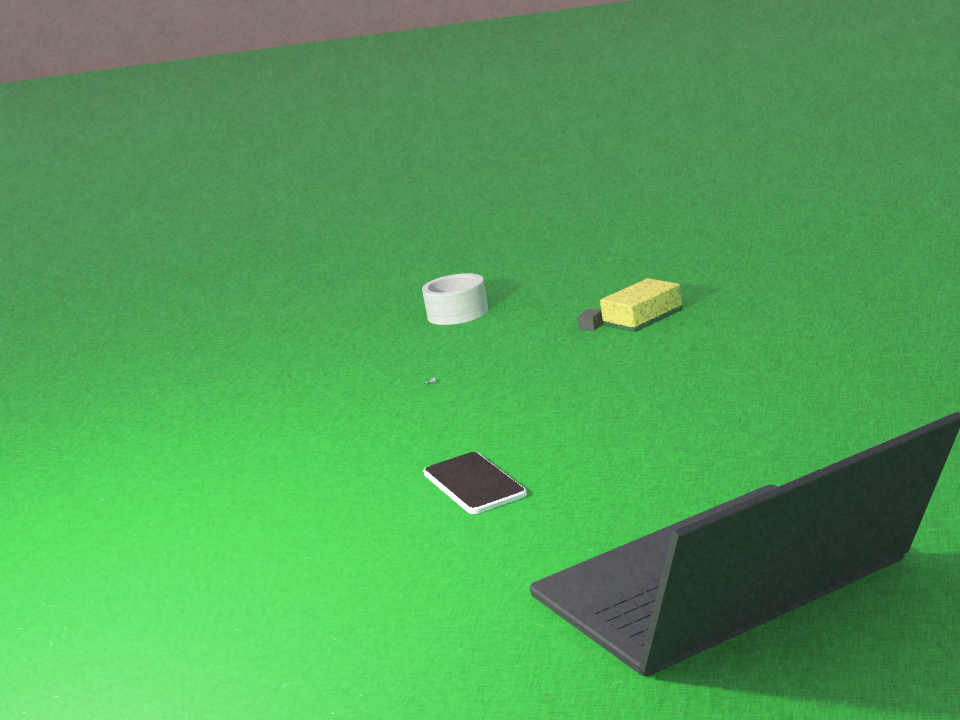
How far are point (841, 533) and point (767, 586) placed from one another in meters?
0.080

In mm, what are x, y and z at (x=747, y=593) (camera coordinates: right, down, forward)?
(231, 202, 1366)

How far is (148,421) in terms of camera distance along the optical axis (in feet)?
7.135

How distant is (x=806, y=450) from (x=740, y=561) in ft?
1.484

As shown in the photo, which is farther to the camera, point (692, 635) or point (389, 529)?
point (389, 529)

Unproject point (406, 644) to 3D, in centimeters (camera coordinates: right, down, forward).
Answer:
(-6.9, 26.9, 149.2)

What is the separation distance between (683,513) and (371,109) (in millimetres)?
2581

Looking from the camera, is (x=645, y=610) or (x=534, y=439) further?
(x=534, y=439)

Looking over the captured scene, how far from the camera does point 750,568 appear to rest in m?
1.337

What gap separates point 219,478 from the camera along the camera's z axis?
1945 mm

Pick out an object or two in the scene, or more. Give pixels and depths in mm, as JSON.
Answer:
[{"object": "laptop", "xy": [753, 554], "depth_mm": 1323}, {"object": "sponge", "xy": [641, 305], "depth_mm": 2184}]

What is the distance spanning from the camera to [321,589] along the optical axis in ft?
5.333

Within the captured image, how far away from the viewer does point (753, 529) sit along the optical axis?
4.243ft

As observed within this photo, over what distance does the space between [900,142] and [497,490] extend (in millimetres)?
1462

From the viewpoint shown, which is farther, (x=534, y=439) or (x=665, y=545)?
(x=534, y=439)

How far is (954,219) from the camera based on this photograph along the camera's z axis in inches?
95.19

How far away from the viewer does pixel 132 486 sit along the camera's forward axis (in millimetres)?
1967

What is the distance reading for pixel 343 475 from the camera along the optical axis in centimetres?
189.0
